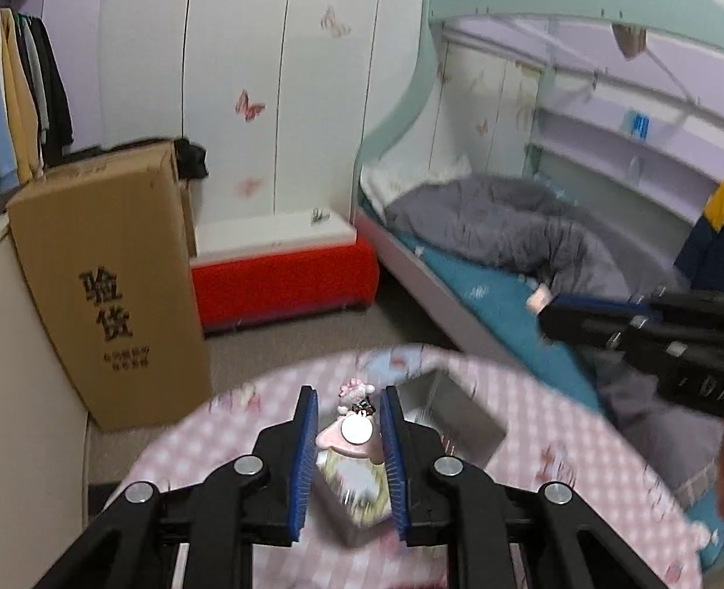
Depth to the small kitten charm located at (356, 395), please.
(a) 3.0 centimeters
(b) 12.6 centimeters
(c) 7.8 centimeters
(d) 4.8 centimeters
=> (b) 12.6 centimeters
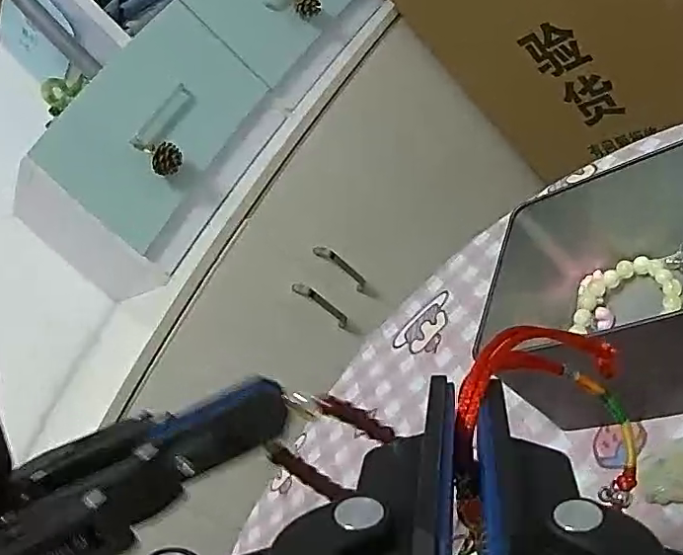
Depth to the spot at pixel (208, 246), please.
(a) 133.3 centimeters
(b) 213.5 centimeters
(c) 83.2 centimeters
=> (c) 83.2 centimeters
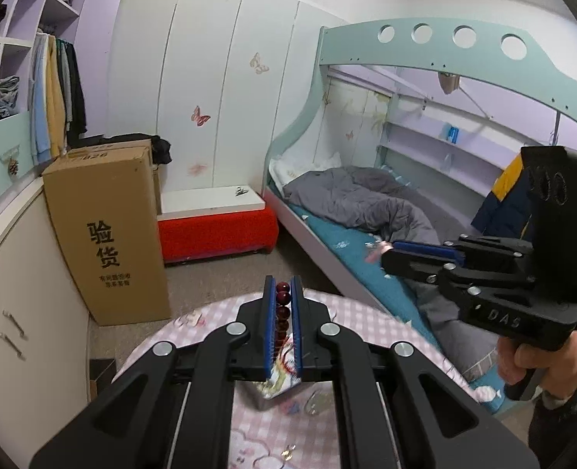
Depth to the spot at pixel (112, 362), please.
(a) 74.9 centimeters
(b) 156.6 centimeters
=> (a) 74.9 centimeters
